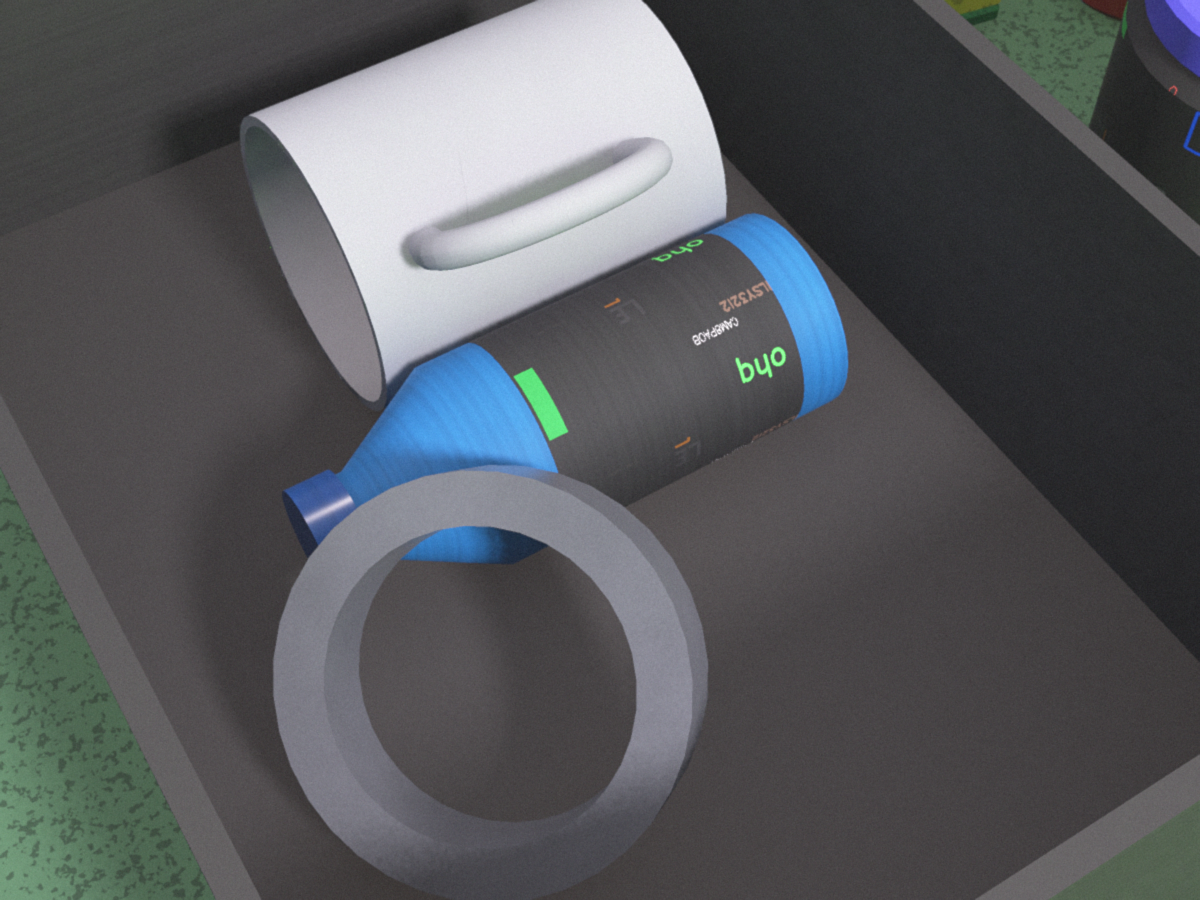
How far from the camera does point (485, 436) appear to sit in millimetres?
431

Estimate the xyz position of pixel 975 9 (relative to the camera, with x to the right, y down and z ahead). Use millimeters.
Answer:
(135, -158, 607)

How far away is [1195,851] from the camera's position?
1.132 ft

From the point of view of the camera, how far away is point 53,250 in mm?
546

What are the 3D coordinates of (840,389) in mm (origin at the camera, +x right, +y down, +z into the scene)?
(68, -17, 480)

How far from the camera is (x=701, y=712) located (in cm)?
40.1

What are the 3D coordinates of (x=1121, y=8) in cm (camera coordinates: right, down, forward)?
(18.7, -15.8, 60.5)

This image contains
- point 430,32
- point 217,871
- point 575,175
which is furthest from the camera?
point 430,32

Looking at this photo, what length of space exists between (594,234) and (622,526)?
0.11 meters

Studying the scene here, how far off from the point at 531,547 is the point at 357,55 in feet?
0.71

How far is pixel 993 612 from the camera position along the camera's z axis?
0.47 metres

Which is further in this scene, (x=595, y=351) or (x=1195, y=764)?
(x=595, y=351)

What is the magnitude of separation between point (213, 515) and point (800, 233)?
0.21 m

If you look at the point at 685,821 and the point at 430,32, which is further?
the point at 430,32

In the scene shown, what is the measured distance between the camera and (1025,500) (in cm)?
48.7

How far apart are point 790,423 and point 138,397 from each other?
19.7cm

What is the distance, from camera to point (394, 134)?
0.45m

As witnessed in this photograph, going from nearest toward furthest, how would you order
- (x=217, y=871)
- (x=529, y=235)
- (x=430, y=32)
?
(x=217, y=871) → (x=529, y=235) → (x=430, y=32)

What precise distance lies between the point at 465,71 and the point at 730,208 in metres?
0.13

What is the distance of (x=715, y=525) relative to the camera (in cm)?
48.3

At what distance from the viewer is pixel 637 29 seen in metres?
0.47

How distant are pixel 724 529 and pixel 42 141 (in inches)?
9.77

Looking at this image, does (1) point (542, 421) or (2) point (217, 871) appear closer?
(2) point (217, 871)
